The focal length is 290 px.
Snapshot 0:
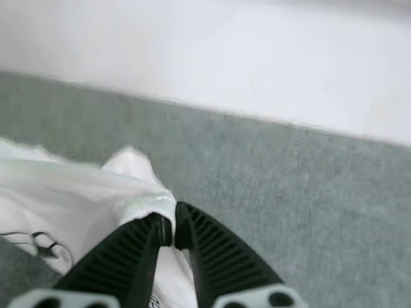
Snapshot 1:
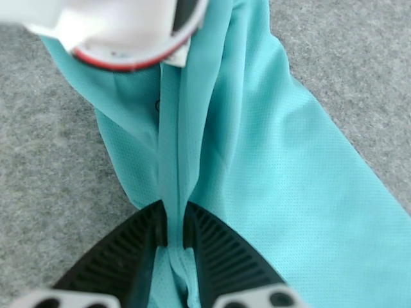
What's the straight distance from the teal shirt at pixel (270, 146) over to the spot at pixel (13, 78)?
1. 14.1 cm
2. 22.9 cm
1. 14.1 cm
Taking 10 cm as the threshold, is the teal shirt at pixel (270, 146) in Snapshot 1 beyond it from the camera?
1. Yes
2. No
1. Yes
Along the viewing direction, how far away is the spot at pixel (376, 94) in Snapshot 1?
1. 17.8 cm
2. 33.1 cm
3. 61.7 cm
1. 17.8 cm
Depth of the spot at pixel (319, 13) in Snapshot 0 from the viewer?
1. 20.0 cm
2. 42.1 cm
2. 42.1 cm
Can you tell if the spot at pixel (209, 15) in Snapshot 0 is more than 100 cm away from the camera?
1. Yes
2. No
2. No
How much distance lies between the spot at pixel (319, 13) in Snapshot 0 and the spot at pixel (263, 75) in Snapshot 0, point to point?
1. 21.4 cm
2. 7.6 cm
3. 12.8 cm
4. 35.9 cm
3. 12.8 cm
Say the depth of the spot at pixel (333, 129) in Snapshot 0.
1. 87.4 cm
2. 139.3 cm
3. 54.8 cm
3. 54.8 cm
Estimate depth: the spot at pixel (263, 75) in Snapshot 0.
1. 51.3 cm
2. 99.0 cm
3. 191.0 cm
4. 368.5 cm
1. 51.3 cm
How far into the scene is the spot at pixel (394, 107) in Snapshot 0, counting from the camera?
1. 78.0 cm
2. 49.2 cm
2. 49.2 cm
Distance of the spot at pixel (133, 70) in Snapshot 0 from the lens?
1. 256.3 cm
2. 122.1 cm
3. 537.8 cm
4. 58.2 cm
4. 58.2 cm
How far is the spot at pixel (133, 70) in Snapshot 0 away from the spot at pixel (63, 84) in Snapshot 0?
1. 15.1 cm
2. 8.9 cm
1. 15.1 cm
